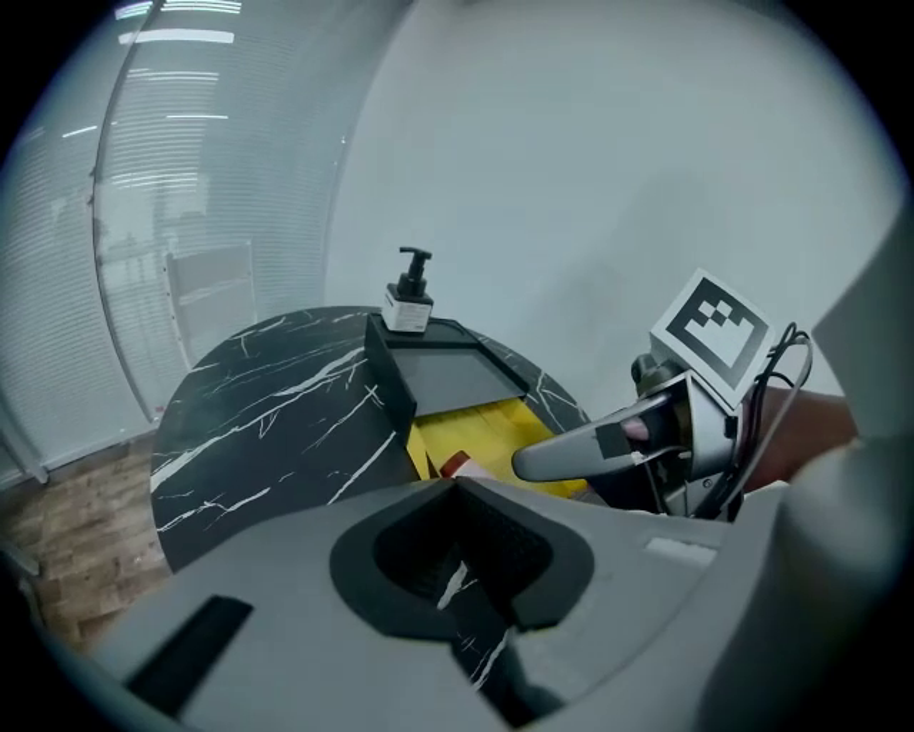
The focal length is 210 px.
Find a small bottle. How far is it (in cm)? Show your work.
Pixel: (407, 306)
Edges: (402, 332), (418, 249)
Size in the image = sqrt((418 - 402)^2 + (332 - 249)^2) = 85 px
True size ≈ 13.9 cm
Depth = focal length * true size / size in the image = 210 * 13.9 / 85 = 34.3 cm
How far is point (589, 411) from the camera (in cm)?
64.8
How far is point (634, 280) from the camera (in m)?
0.48
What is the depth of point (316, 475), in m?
0.20
